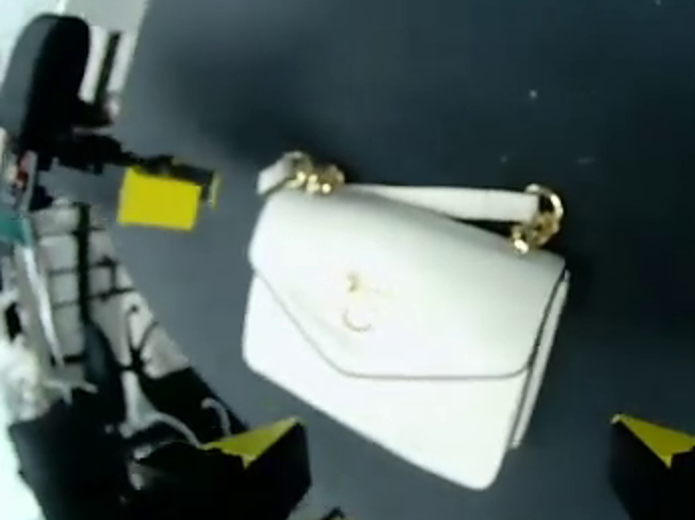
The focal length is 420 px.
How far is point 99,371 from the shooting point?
6.654 feet

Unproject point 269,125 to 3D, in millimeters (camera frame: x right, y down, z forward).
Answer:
(-72, -116, 356)

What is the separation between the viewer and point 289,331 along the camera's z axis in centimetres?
27.7

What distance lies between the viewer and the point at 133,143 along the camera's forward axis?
0.557 meters

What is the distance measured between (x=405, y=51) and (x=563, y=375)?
0.236m

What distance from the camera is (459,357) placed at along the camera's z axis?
0.202 metres

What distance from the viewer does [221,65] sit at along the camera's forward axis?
0.401m

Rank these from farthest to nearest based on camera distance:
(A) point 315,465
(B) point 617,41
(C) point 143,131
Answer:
(C) point 143,131
(A) point 315,465
(B) point 617,41

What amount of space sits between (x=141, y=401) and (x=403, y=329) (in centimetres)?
134.8

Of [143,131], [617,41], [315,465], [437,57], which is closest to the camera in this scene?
[617,41]

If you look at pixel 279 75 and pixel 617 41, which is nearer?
pixel 617 41

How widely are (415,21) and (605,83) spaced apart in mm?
137

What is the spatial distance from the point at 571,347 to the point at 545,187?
0.311ft

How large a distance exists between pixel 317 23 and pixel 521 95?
0.617 ft

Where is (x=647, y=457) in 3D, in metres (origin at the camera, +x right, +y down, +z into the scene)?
(0.069, 0.048, 0.075)

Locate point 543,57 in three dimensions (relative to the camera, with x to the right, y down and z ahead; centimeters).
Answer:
(10.7, -12.0, 20.7)

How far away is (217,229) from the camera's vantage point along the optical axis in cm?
42.0

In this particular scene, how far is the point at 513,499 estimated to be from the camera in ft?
0.819

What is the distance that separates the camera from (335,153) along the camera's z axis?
311 millimetres

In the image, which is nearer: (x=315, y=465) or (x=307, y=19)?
(x=307, y=19)

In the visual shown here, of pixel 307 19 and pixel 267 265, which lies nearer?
pixel 267 265

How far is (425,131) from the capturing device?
0.858 feet

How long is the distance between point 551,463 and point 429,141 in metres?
0.225
